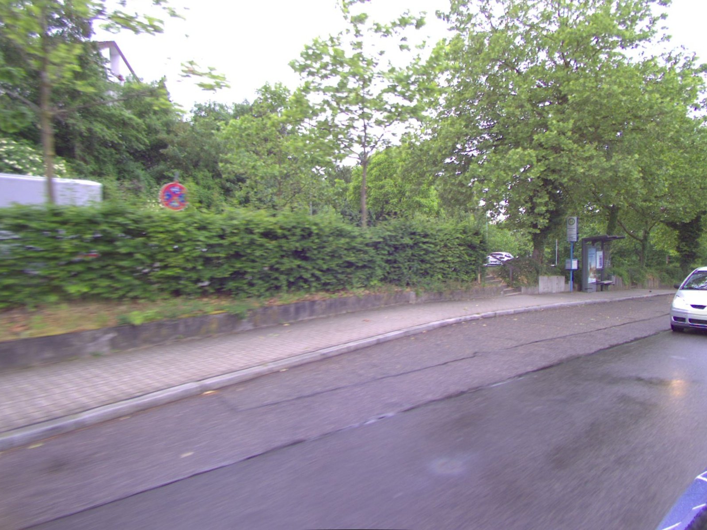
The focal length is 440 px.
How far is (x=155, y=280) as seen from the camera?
7.73 m

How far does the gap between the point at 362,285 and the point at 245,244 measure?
13.6 feet

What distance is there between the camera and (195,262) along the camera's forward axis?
26.4 ft

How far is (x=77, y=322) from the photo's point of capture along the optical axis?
6.13 meters

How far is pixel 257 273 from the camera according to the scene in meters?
9.02

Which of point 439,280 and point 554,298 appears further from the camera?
point 554,298

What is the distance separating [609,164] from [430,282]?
802 cm

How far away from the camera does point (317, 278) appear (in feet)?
34.8

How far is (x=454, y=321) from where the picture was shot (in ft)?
33.7

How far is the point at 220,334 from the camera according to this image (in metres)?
7.62

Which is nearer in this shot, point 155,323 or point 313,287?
point 155,323

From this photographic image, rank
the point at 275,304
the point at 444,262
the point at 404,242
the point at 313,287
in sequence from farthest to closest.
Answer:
1. the point at 444,262
2. the point at 404,242
3. the point at 313,287
4. the point at 275,304

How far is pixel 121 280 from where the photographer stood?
23.8 ft

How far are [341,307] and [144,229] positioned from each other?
15.3ft

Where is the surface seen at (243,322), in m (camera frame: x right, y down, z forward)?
(-2.01, 1.01, 8.06)

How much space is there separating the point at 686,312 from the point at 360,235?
7773 mm

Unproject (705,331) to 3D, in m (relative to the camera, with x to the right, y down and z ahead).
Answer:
(7.86, 1.42, 9.70)

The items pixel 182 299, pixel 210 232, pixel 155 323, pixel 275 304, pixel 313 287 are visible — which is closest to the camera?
pixel 155 323

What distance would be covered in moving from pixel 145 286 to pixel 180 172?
96.2 feet

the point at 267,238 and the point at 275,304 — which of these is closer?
the point at 275,304

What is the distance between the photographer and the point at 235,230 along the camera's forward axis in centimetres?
840

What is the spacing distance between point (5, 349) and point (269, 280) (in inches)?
187

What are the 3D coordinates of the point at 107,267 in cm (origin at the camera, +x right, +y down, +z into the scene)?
(-396, 4, 713)
